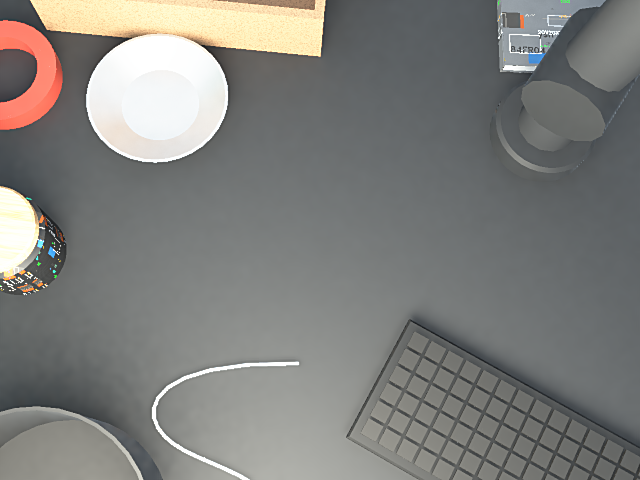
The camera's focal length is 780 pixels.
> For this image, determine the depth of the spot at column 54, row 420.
It's roughly 732 mm from the lens.
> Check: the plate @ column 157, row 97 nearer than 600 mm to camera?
no
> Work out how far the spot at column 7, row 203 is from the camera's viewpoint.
Roughly 699 mm from the viewpoint.
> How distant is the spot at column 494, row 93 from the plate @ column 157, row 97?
About 365 mm.
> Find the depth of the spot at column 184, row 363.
Close to 764 mm.
